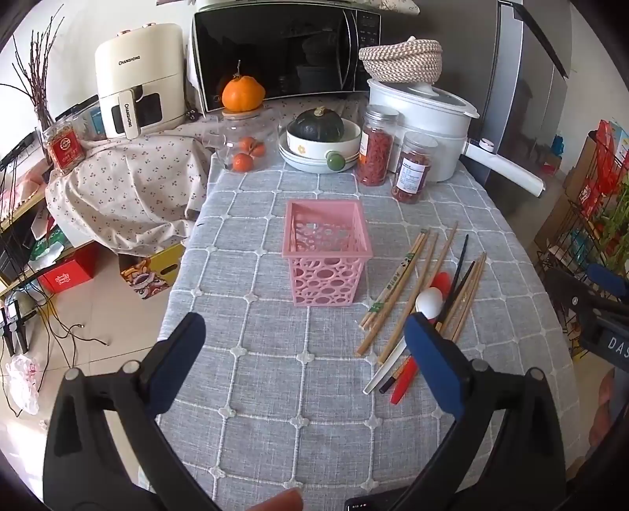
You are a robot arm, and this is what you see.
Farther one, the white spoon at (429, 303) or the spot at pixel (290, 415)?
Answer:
The white spoon at (429, 303).
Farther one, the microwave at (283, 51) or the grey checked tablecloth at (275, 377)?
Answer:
The microwave.
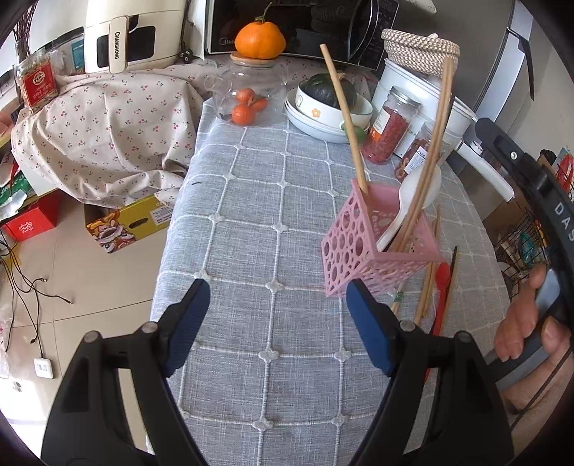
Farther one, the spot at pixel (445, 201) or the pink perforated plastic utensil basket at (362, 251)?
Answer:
The spot at pixel (445, 201).
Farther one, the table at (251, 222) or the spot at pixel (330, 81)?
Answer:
The spot at pixel (330, 81).
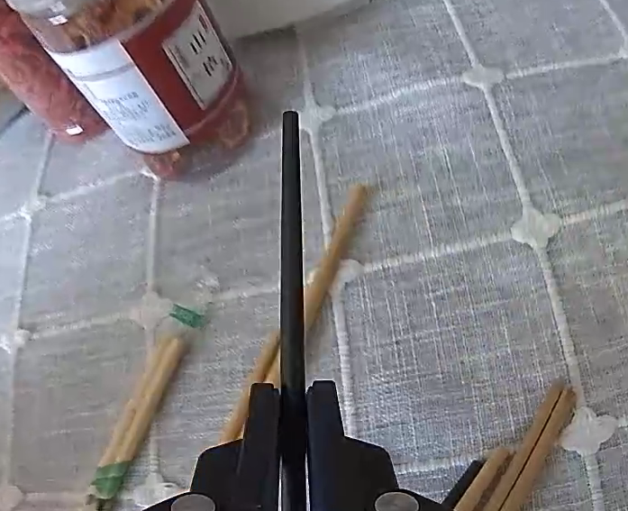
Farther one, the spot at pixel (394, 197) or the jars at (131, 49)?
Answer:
The spot at pixel (394, 197).
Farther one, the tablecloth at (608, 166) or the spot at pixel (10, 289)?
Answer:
The spot at pixel (10, 289).
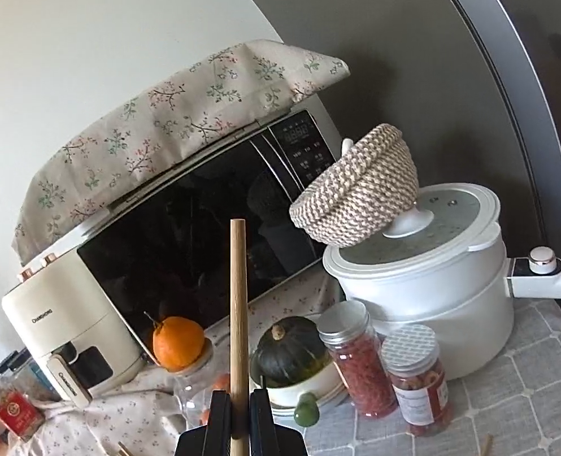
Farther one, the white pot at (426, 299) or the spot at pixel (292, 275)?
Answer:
The spot at pixel (292, 275).
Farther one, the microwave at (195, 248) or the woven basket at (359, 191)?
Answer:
The microwave.
